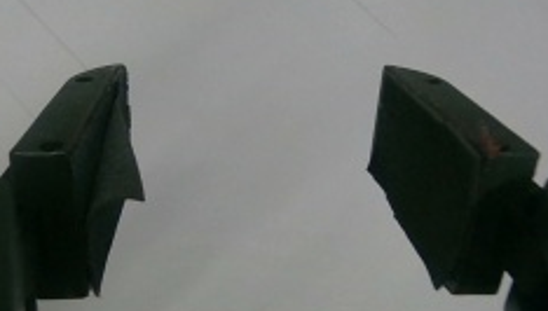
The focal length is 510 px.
the spot at pixel x=3, y=118 z-depth:
0.204 m.
range to the spot at pixel x=314, y=190:
0.220 m.
dist the spot at pixel x=352, y=24 to the spot at pixel x=314, y=190:
0.085 m.
the spot at pixel x=401, y=19 distance to camera:
0.253 m.
Distance (the spot at pixel x=401, y=19, the spot at pixel x=3, y=118):
0.189 m.
